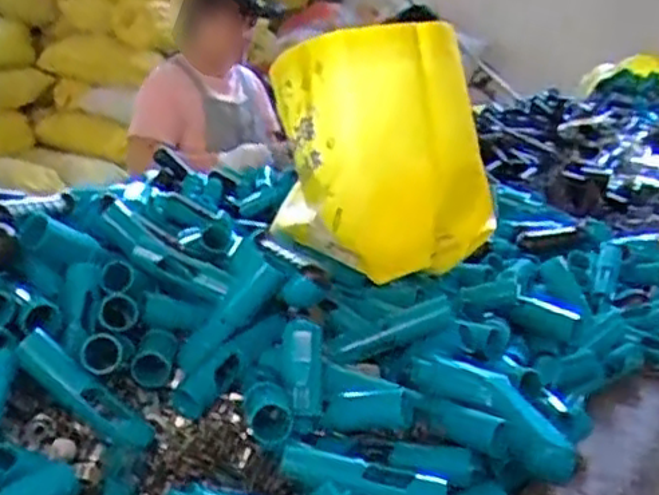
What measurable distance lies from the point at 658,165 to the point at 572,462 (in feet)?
5.117

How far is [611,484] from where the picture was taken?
66.2 cm

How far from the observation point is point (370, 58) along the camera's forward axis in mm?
812

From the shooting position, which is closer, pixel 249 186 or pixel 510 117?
pixel 249 186

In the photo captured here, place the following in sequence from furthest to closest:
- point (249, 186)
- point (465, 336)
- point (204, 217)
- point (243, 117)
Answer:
point (243, 117)
point (249, 186)
point (204, 217)
point (465, 336)

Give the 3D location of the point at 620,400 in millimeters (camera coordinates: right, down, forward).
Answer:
(295, 155, 800)

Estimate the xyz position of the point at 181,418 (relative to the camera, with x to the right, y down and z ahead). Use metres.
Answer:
(-0.119, 0.138, 0.650)

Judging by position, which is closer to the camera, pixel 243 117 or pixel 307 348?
pixel 307 348

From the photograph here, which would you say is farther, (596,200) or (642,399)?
(596,200)

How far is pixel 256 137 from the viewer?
2583 mm

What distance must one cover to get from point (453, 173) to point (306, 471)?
1.284ft

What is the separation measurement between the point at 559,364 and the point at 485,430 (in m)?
0.228

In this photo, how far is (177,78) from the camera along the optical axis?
7.211 ft

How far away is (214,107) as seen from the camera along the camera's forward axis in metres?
2.487

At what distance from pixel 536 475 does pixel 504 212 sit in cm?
76.9

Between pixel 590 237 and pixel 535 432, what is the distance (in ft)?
2.140

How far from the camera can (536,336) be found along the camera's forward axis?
0.818 meters

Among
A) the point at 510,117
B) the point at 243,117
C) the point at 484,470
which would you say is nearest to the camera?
the point at 484,470

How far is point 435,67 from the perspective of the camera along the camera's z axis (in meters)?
0.844

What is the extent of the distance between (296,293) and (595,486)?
0.973 ft

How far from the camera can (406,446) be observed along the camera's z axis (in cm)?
62.3

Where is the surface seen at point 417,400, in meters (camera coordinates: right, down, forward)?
(0.070, 0.122, 0.633)

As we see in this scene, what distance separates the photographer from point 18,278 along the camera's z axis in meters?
0.647
